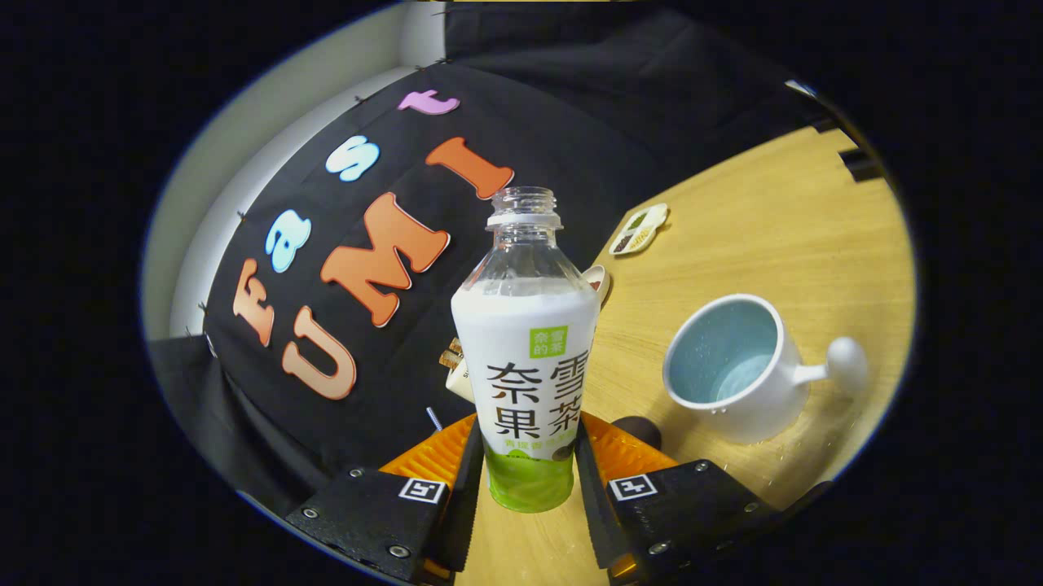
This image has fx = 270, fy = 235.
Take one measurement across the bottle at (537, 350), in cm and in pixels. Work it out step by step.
Physical span ≈ 4.8 cm
Opposite edges: (459, 338), (588, 358)
Span in the image = sqrt((588 - 459)^2 + (358 - 338)^2) = 131 px
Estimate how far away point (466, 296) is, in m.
0.09
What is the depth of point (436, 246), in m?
0.63
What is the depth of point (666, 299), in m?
0.35
